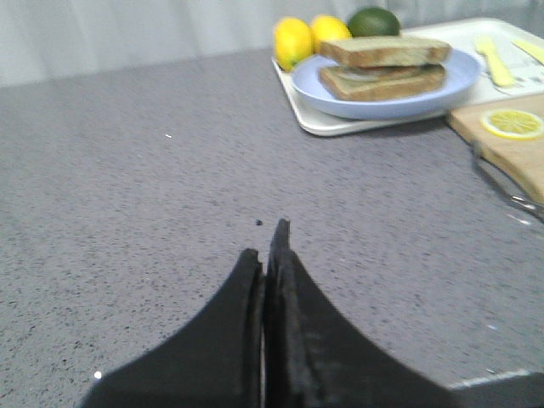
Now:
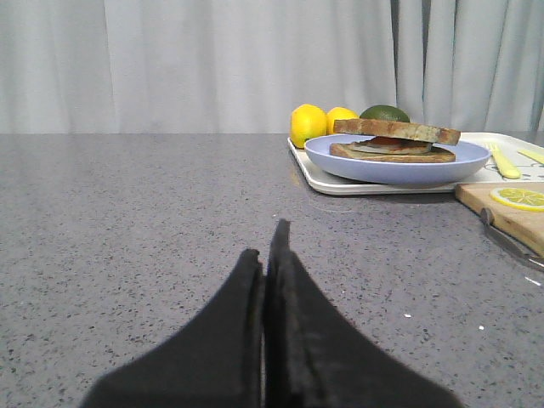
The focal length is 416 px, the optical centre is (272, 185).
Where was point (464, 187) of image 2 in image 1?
[455, 113]
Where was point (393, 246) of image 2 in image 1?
[387, 196]
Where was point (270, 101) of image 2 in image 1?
[250, 14]
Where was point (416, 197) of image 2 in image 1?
[409, 126]
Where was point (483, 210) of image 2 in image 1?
[473, 142]
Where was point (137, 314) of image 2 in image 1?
[164, 310]
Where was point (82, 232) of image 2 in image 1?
[94, 218]
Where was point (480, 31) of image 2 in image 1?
out of view
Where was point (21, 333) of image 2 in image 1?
[70, 344]
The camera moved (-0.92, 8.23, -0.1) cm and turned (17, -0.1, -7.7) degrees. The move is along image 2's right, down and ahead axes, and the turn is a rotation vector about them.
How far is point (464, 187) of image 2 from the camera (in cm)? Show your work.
In image 1: (455, 113)
Lens distortion: small
With the camera's turn undone = (455, 113) rotated by (-17, 0.1, 7.7) degrees = (456, 262)
Shift in y = 262 - 187 = 75 px
Pixels from centre = 262 - 185 = 77 px
Depth = (focal length * move down - pixels from centre * move ahead) / shift = (416 * 8.23 - 77 * (-0.1)) / 75 = (3423.68 - (-7.7)) / 75 = 3431.38 / 75 = 45.8 cm
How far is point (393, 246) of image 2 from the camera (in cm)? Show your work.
In image 1: (387, 196)
Lens distortion: small
With the camera's turn undone = (387, 196) rotated by (-17, 0.1, 7.7) degrees = (383, 341)
Shift in y = 341 - 246 = 95 px
Pixels from centre = 341 - 185 = 156 px
Depth = (focal length * move down - pixels from centre * move ahead) / shift = (416 * 8.23 - 156 * (-0.1)) / 95 = (3423.68 - (-15.6)) / 95 = 3439.28 / 95 = 36.2 cm
